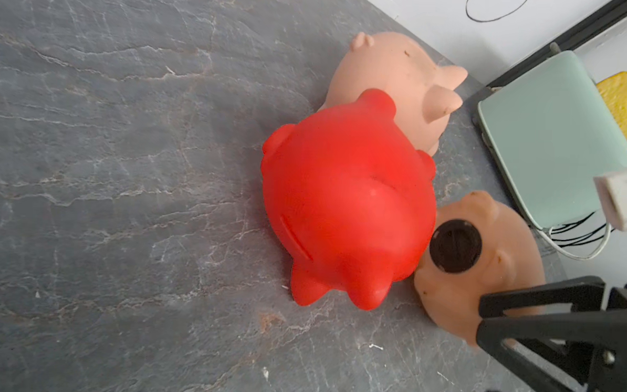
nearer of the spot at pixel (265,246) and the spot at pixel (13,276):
the spot at pixel (13,276)
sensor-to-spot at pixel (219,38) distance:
30 cm
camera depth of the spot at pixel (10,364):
15 cm
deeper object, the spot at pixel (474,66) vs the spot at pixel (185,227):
the spot at pixel (474,66)
